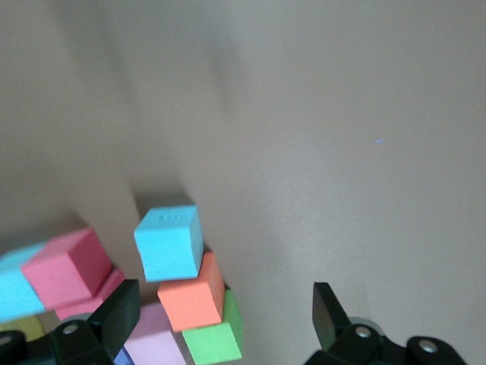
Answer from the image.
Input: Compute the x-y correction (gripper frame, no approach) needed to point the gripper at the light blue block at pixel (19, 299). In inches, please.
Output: left by 9.7 in / down by 3.2 in
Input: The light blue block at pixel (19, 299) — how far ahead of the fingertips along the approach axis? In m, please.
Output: 0.161 m
